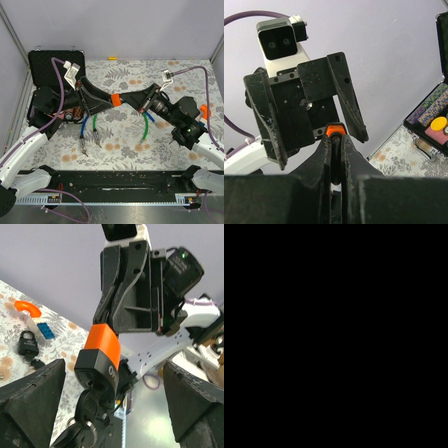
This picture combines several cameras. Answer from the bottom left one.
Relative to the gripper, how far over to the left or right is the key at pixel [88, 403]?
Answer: Probably 1.5 centimeters left.
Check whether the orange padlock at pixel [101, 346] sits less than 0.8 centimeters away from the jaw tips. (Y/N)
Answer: N
